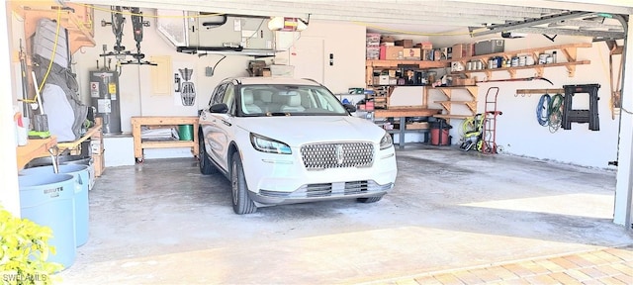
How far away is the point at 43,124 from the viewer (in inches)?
170

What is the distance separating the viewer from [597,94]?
7.62 meters

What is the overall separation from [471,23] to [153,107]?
624 cm

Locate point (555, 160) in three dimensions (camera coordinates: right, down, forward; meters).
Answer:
(4.46, 0.34, 8.55)

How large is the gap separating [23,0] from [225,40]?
3.87 m

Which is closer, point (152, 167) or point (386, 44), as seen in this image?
point (152, 167)

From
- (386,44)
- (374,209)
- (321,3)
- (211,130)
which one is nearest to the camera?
(321,3)

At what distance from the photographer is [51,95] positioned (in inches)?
202

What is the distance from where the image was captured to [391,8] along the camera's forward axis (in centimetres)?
425

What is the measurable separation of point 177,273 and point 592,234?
11.8ft

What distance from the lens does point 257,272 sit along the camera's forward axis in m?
3.22

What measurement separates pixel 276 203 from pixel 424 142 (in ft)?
26.9

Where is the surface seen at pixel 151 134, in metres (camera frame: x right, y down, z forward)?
(-3.10, -0.16, 8.61)

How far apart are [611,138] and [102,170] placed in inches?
323

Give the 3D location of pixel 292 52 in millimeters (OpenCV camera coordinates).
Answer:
(-521, -1924, 9836)

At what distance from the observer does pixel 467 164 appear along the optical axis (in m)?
8.16

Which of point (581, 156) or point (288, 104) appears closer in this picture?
point (288, 104)

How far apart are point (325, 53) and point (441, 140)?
3.66 m

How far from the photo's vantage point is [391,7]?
13.6ft

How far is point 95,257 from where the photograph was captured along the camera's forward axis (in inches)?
137

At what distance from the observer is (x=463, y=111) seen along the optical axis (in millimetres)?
11016

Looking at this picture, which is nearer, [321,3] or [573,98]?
[321,3]

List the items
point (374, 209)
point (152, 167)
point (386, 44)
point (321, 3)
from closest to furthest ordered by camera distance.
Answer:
point (321, 3), point (374, 209), point (152, 167), point (386, 44)
